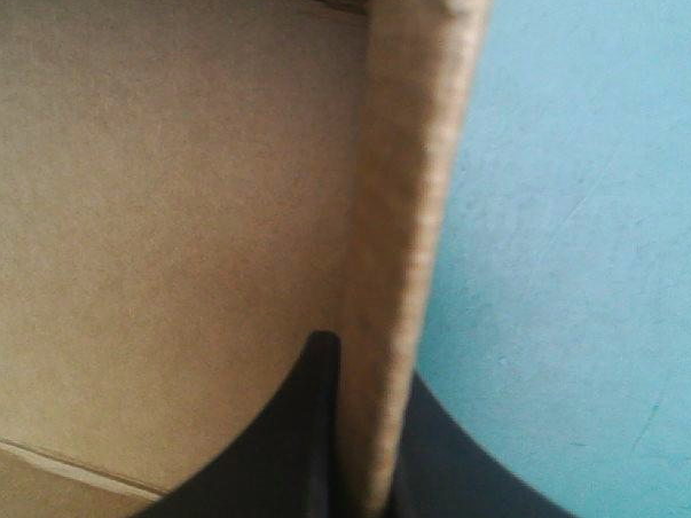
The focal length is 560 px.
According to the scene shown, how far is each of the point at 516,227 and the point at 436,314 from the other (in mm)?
55

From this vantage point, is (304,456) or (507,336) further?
(507,336)

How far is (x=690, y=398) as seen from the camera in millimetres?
256

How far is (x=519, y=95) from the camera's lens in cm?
26.5

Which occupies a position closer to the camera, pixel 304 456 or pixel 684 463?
pixel 304 456

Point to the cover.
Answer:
(400, 206)

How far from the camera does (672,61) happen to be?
0.848 ft

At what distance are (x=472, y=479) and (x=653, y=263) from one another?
0.741ft

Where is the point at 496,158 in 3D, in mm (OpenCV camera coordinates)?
(72, -48, 266)

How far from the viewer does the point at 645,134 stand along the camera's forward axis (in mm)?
259

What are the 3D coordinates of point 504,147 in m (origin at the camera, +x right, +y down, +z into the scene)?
(0.075, -0.053, 0.266)

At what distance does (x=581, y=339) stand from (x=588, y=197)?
6.5 centimetres

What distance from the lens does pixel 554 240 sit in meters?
0.263

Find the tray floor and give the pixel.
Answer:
[152,206]

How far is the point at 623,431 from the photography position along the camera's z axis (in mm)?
260

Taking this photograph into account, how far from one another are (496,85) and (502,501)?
235 mm

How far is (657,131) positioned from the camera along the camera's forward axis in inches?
10.18

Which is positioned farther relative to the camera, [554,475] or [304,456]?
[554,475]

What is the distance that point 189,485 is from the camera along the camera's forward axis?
0.222ft
